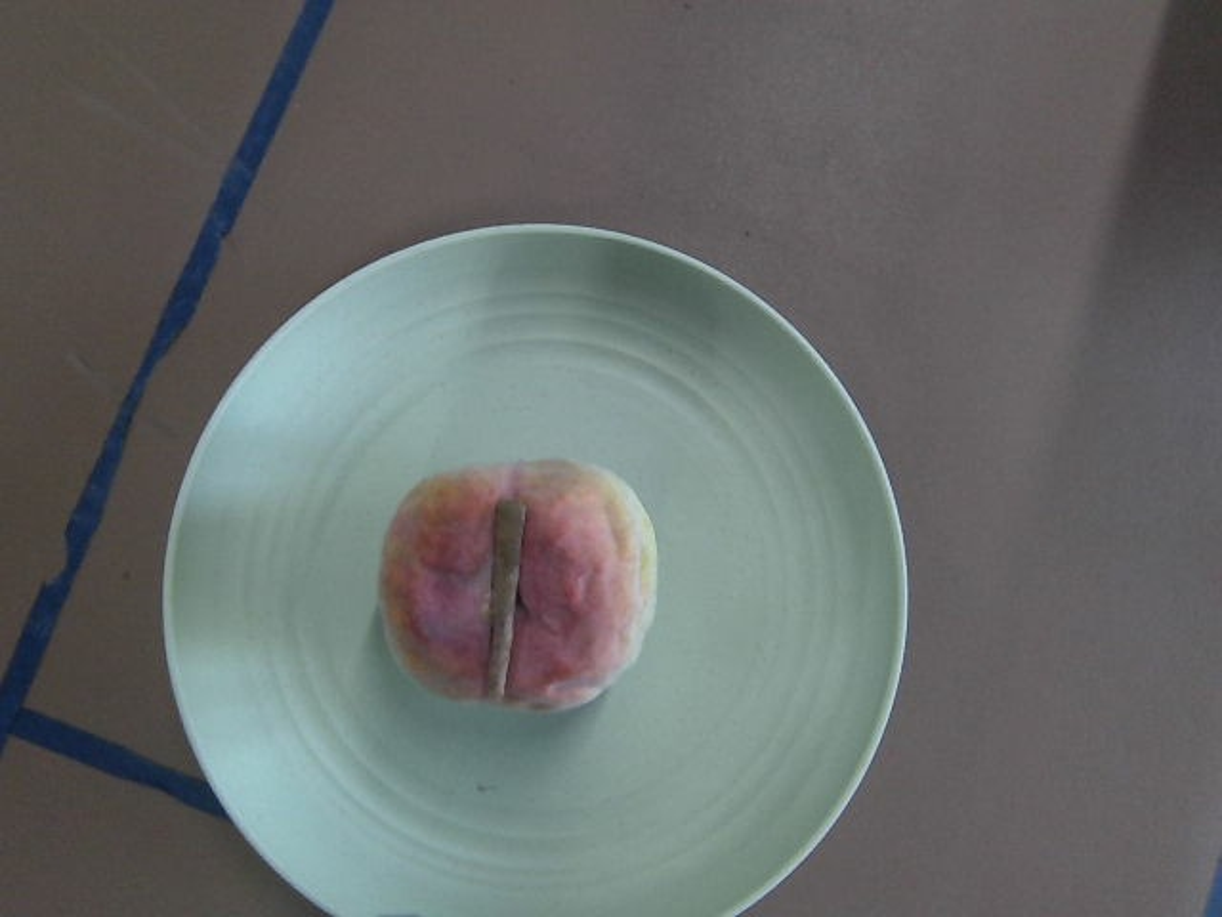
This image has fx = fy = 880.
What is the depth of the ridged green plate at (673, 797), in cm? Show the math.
True size ≈ 22.8 cm
Edges: (167, 571), (904, 571)
Apparent size = 904 - 167 = 737 px
Distance from the camera = focal length * true size / apparent size = 880 * 22.8 / 737 = 27.2 cm
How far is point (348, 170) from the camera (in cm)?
31.2
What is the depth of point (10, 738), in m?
0.291
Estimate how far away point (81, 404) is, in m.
0.303
